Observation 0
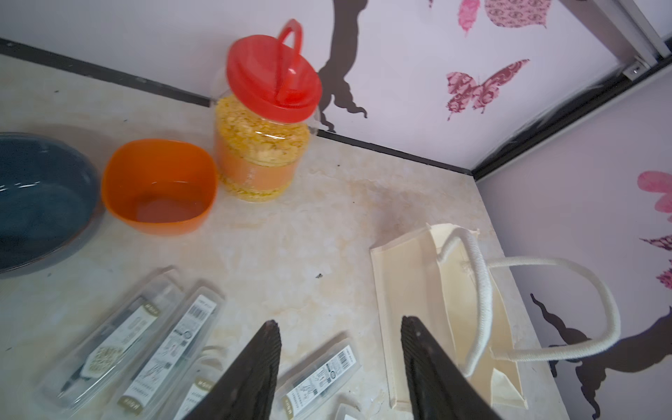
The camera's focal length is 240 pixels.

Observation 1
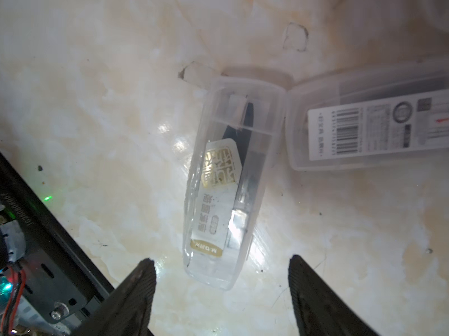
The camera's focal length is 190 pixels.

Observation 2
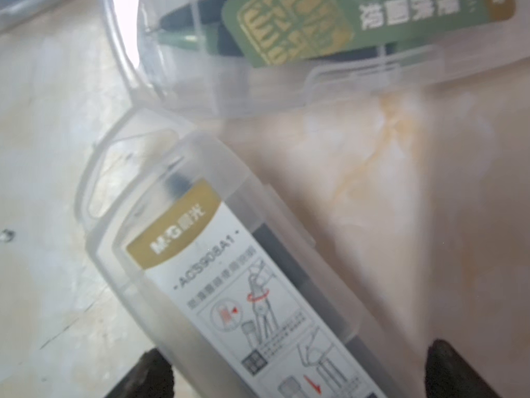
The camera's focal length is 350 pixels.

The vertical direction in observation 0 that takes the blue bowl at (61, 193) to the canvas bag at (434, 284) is down.
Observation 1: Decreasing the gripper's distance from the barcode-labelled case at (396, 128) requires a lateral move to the right.
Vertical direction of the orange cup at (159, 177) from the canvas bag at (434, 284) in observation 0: up
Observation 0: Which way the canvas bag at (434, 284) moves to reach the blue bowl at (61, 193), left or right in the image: left.
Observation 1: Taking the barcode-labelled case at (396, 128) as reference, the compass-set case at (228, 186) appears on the left side in the photo.
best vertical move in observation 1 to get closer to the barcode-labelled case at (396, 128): up
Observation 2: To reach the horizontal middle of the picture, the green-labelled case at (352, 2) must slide left.
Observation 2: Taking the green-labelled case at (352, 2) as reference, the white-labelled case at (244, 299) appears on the left side in the photo.
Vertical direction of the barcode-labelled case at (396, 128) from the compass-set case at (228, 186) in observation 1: up
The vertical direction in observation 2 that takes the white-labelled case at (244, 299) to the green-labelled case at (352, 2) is up.
